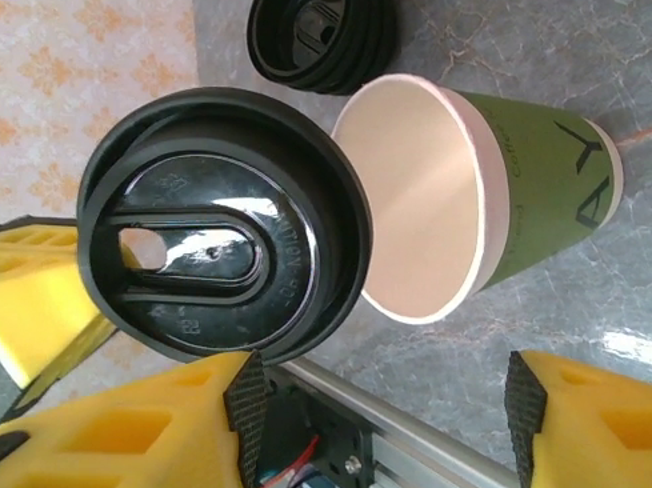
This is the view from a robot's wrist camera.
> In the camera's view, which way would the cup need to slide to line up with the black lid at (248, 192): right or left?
Left.
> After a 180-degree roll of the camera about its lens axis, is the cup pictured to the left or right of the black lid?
Left.
